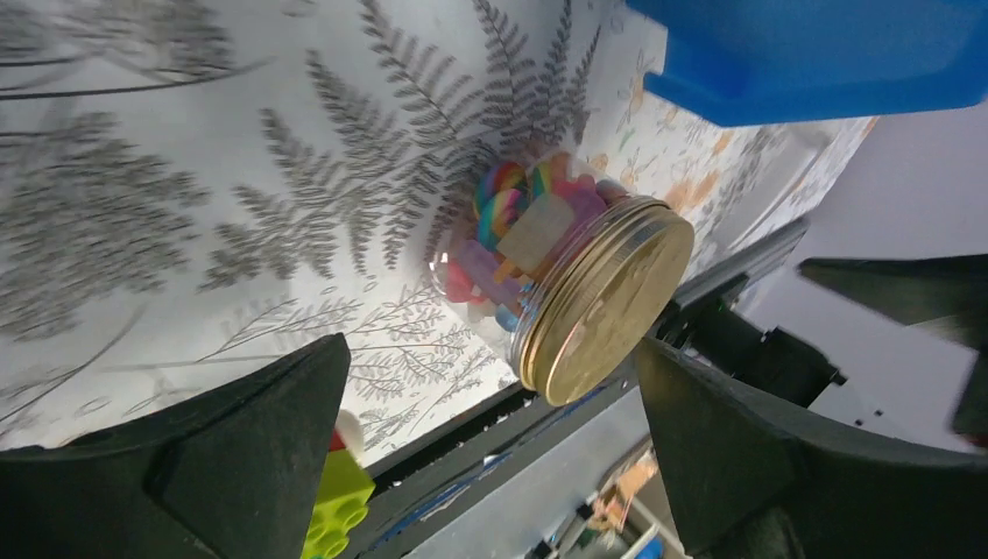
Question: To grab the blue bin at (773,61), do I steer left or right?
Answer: Right.

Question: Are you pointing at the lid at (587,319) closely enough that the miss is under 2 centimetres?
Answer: Nope.

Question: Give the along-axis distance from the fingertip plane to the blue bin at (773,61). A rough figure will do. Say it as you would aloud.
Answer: Six centimetres.

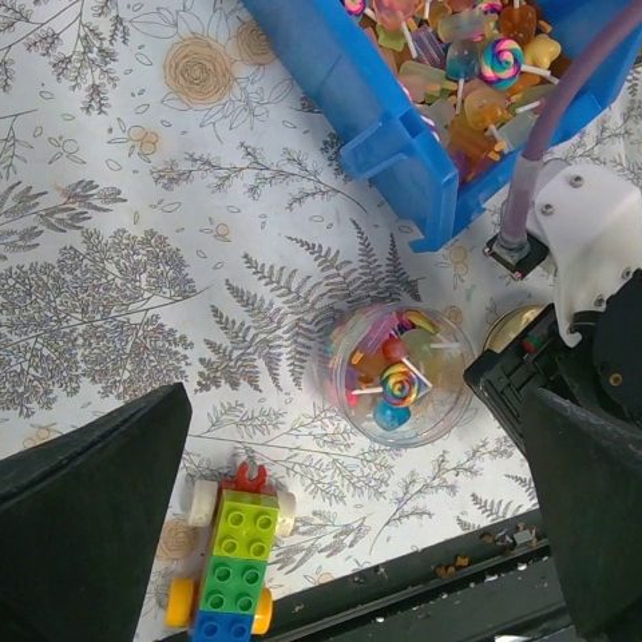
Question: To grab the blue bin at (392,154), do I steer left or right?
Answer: Right.

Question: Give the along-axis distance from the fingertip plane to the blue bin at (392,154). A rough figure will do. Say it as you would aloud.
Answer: Sixteen centimetres.

